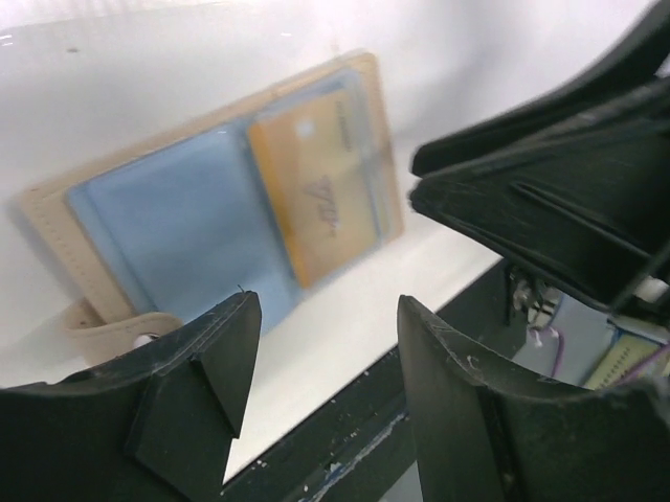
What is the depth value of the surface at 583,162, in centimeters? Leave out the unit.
13.4
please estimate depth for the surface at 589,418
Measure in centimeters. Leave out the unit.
3.9
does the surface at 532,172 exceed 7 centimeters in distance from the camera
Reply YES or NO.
YES
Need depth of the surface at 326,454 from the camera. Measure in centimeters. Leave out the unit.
27.1
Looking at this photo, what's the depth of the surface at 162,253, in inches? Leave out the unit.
6.1
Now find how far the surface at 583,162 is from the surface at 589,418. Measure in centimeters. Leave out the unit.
12.0
